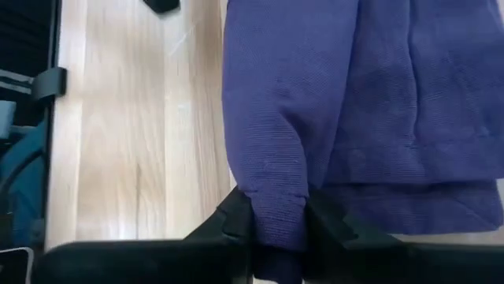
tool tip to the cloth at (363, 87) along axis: 0.006 meters
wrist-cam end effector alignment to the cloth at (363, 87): 0.033 meters to the right and 0.041 meters up
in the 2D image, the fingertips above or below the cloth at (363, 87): below
